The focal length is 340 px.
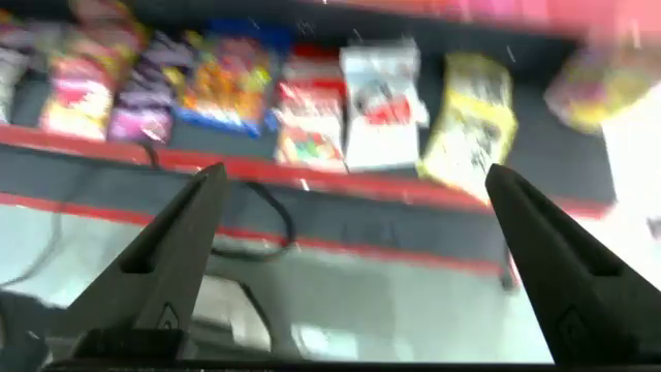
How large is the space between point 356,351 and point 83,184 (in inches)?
37.13

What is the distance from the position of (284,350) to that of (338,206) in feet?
1.466

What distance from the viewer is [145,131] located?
621mm

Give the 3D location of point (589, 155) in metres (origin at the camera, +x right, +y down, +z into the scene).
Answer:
(0.512, -0.062, 0.659)

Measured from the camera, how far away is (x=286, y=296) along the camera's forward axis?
1.026m

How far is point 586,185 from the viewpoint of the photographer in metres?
0.635

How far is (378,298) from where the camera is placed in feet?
3.390

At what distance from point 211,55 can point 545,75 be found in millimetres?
687

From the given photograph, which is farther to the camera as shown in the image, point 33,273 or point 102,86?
point 33,273

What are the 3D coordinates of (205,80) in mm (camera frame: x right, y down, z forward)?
(-231, -202, 640)

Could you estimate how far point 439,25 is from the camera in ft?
2.126

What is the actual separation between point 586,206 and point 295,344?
2.626 ft

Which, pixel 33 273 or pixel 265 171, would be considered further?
pixel 33 273

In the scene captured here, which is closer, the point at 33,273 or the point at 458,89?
the point at 458,89

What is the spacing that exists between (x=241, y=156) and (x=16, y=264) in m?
0.914

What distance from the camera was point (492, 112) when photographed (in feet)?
2.147

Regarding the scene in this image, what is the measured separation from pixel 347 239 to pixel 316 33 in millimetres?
553

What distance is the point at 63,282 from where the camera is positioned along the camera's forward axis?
101.3cm

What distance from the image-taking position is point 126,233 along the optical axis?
1055mm

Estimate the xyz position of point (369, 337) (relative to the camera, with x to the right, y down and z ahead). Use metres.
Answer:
(0.123, 0.443, 1.002)

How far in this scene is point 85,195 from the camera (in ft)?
3.261
